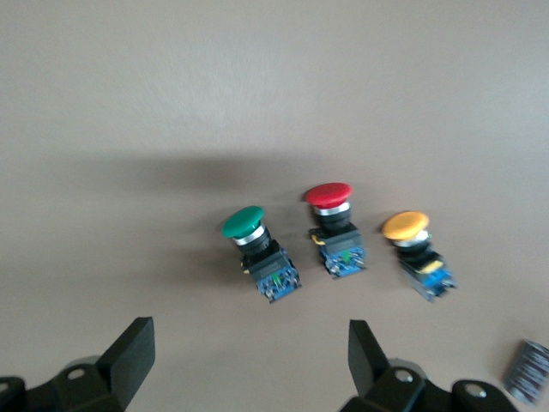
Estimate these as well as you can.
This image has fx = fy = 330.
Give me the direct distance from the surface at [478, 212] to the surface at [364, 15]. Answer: Roughly 8.5 inches.
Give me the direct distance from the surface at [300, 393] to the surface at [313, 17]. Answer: Roughly 14.1 inches.
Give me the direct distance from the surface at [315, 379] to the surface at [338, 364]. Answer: Roughly 1.1 inches.
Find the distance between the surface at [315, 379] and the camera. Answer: The depth is 13.6 inches.
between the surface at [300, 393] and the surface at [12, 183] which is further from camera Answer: the surface at [300, 393]
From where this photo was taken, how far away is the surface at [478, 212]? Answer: Roughly 13.0 inches from the viewpoint.
